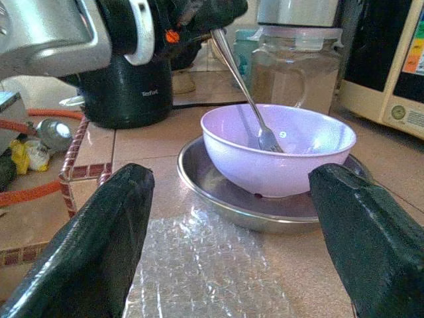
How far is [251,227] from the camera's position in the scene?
20.8 cm

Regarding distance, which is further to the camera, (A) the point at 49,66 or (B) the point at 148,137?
(B) the point at 148,137

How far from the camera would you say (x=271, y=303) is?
0.547 feet

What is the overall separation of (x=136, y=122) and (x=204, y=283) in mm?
291

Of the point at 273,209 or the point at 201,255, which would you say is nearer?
the point at 201,255

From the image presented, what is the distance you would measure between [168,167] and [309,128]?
0.544 ft

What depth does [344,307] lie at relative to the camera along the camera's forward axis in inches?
6.51

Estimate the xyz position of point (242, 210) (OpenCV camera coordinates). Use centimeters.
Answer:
(2.3, 4.0, 19.6)

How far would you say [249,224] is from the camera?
0.674ft

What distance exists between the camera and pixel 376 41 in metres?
0.385

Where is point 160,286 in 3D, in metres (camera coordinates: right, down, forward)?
(-0.034, 0.088, 0.176)

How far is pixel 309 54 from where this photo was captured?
14.67 inches

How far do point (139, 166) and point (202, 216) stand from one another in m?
0.150

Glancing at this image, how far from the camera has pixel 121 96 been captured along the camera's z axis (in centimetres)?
38.7

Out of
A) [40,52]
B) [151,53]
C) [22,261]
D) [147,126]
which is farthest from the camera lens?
[147,126]

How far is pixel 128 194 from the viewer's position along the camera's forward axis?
0.076m

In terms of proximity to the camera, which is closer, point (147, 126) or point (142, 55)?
point (142, 55)

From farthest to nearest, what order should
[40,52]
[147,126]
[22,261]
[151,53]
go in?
[147,126], [22,261], [151,53], [40,52]

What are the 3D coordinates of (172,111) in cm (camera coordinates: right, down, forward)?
(-7.2, -8.1, 49.2)

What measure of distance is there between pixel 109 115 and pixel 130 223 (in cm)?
35.6

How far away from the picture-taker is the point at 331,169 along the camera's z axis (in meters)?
0.090

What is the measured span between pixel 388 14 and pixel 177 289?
0.430 metres

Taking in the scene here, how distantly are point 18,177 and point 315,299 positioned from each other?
51.8cm
